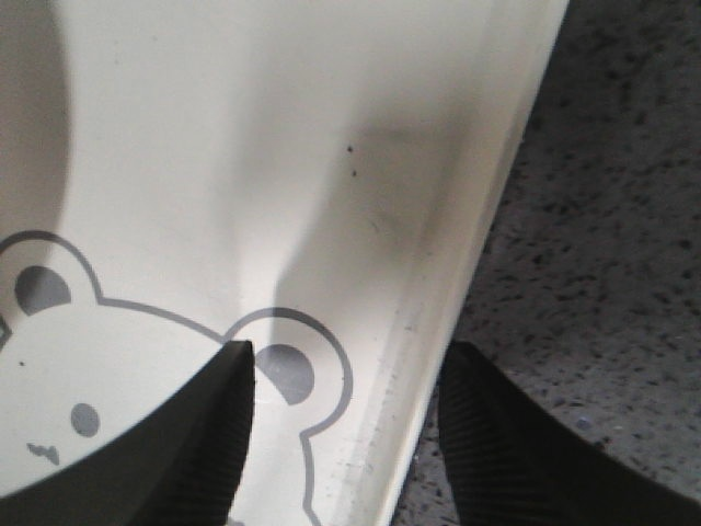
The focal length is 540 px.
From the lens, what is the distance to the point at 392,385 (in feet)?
0.437

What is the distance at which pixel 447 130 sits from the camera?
11.6 centimetres

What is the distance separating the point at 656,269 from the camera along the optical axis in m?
0.114

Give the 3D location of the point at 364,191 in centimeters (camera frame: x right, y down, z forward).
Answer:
(0.3, -1.2, 12.3)

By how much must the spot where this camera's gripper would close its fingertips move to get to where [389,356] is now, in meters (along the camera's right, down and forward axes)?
(0.009, -0.003, 0.011)

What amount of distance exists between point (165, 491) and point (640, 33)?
0.111 m

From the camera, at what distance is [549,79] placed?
0.109 metres

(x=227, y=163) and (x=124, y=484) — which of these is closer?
(x=124, y=484)

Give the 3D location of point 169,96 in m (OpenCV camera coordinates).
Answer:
(-0.042, -0.034, 0.127)

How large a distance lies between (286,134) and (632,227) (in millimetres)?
77

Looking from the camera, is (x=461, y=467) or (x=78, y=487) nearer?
(x=78, y=487)

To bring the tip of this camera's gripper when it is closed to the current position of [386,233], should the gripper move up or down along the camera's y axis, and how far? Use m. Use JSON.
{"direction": "up", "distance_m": 0.033}

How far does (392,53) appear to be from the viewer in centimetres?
11.5

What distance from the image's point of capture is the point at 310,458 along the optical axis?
0.470 feet

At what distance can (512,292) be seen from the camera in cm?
12.2

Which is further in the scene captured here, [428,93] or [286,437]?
[286,437]

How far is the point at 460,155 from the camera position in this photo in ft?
0.383

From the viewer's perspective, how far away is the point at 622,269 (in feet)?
0.381

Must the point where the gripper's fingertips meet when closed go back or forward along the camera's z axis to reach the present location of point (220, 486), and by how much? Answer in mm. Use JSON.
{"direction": "back", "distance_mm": 24}

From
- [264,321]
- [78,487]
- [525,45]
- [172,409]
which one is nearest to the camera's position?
[78,487]

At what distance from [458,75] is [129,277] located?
0.094 meters

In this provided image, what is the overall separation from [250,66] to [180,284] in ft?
0.185

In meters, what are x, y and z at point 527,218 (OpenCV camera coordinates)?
(0.038, -0.006, 0.118)

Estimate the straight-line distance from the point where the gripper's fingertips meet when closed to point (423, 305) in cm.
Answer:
2.4

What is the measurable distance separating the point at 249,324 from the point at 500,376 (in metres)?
0.064

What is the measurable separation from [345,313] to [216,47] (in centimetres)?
6.8

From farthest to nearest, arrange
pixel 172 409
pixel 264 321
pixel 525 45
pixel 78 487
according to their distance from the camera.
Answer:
pixel 264 321 > pixel 525 45 > pixel 172 409 > pixel 78 487
